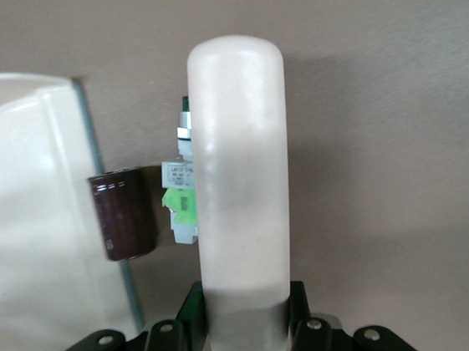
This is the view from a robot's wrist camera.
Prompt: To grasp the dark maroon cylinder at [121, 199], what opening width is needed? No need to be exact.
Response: Somewhere near 31 millimeters.

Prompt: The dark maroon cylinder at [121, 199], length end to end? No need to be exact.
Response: Looks like 51 millimeters.

